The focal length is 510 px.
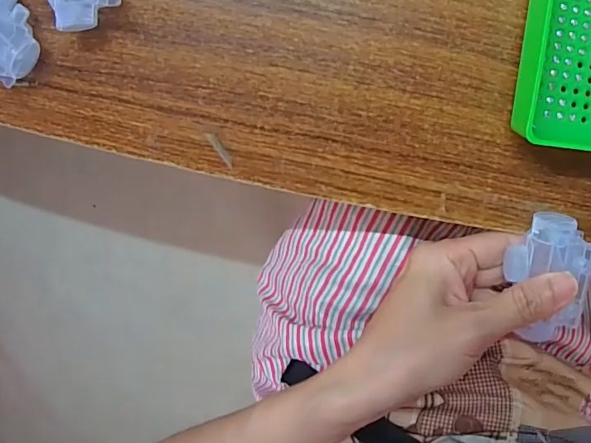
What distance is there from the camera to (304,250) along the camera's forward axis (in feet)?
1.265

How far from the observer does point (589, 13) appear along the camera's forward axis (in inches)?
8.19

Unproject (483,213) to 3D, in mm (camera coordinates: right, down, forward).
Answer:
(99, -4, 256)

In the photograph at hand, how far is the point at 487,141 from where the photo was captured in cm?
24.6

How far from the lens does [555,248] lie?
0.231 metres

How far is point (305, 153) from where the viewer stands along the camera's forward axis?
0.850 feet

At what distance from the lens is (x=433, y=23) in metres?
0.233

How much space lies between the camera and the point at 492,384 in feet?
1.114

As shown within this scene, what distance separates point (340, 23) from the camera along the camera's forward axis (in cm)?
24.0

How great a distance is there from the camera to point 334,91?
24.9 centimetres
